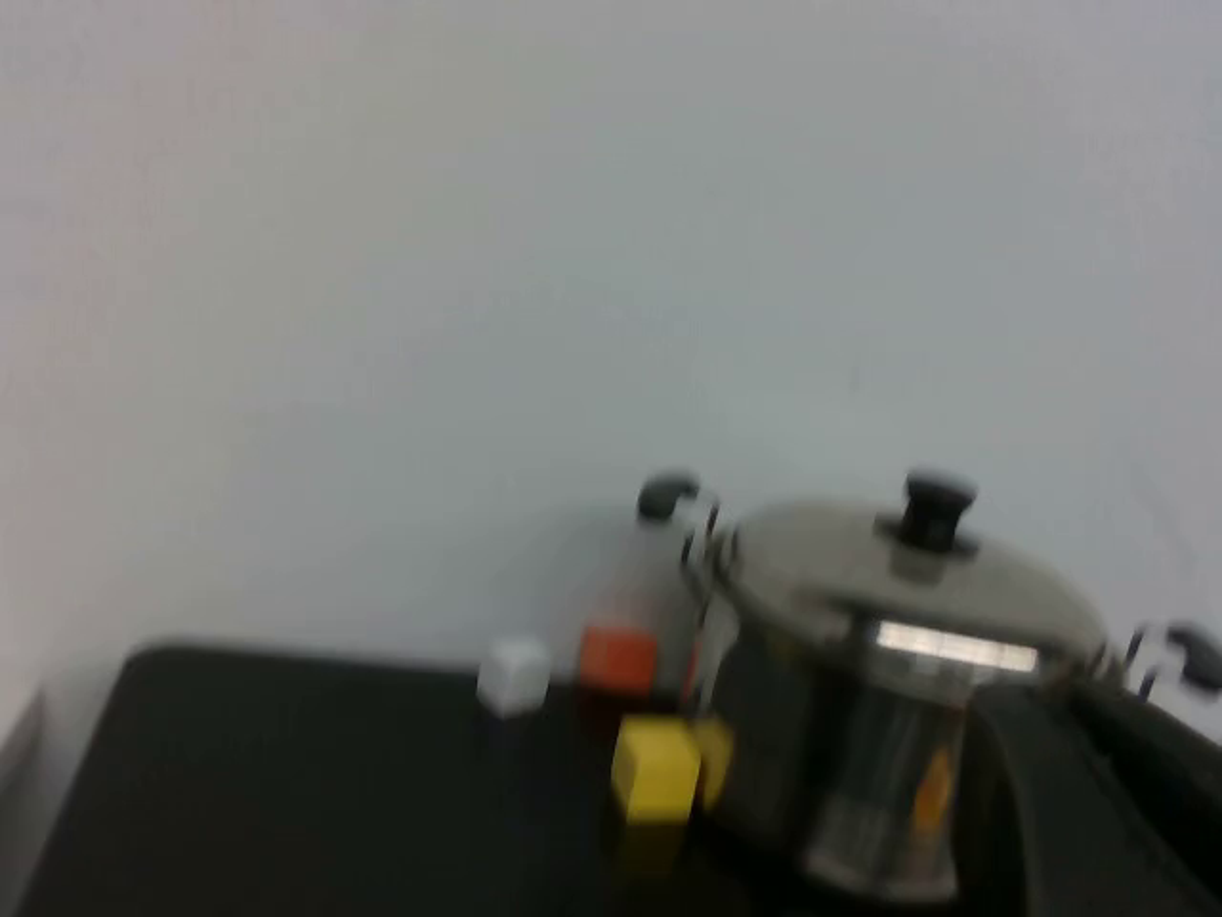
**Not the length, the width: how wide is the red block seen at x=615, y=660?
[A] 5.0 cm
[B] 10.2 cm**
A

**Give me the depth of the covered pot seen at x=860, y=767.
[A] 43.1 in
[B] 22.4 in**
B

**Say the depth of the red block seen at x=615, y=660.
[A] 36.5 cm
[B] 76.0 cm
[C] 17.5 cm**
B

